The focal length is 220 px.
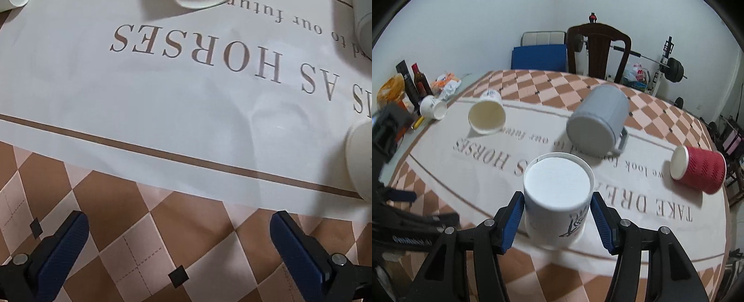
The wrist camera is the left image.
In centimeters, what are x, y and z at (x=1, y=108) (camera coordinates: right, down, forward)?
(-17.1, -3.9, 14.9)

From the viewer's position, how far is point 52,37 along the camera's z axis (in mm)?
157

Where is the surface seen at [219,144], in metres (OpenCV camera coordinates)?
(0.023, -0.004, 0.146)

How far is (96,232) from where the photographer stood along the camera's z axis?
0.138m

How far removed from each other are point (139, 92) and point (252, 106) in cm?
8.1

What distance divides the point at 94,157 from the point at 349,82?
224mm

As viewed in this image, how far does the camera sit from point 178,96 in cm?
15.0

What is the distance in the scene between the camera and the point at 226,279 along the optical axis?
135mm

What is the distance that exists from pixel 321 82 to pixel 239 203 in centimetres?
12.0

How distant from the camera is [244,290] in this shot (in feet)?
0.438

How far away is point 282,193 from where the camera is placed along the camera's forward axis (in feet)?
0.466

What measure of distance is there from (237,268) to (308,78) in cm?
15.5

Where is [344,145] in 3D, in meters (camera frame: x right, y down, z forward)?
(0.130, -0.003, 0.146)

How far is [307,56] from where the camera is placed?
0.155m

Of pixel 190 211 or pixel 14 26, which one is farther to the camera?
pixel 14 26

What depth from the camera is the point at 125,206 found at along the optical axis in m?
0.141

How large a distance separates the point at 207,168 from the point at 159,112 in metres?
0.050

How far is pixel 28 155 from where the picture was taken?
144mm

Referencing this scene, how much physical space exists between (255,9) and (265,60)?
0.184ft

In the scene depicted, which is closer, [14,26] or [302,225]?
[302,225]
